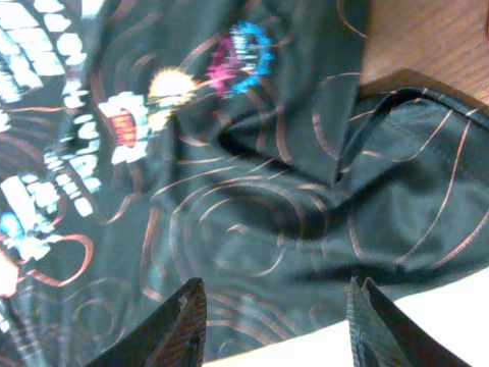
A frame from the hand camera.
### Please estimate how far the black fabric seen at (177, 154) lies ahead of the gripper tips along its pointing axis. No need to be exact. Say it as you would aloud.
Thirteen centimetres.

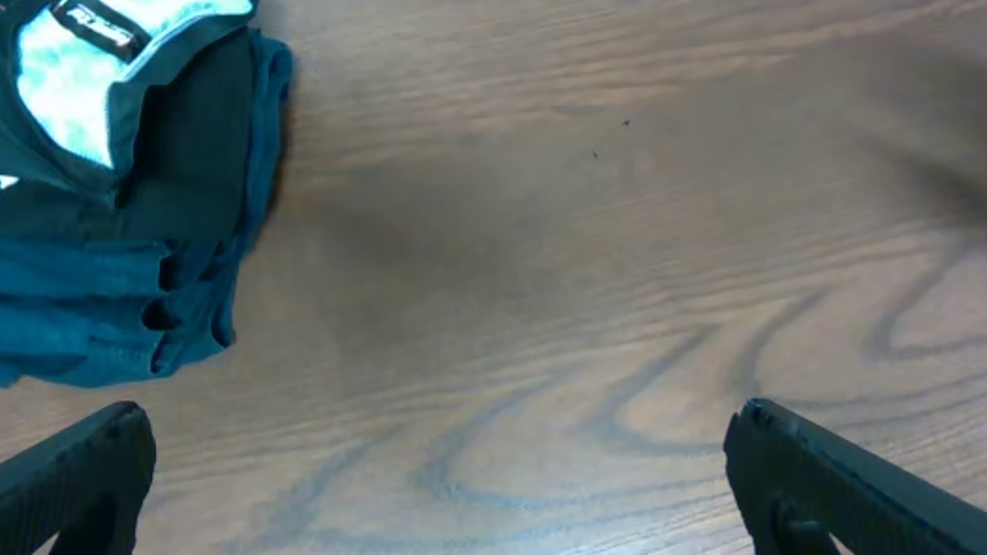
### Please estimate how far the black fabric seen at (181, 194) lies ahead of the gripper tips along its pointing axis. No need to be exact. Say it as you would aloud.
Twenty-seven centimetres.

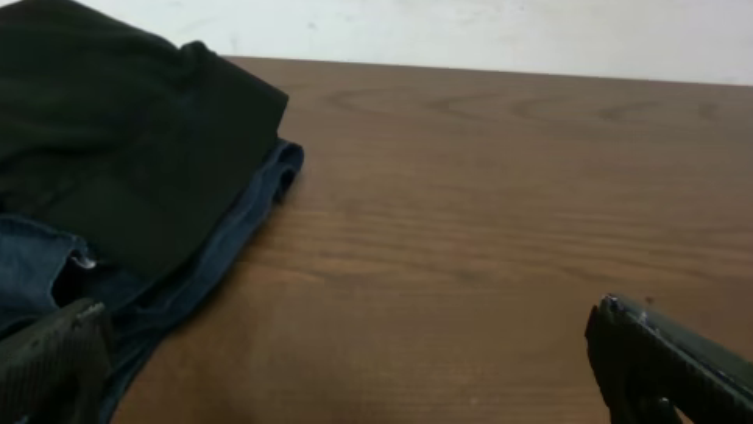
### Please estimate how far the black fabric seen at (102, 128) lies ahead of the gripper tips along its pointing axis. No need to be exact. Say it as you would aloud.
Eighteen centimetres.

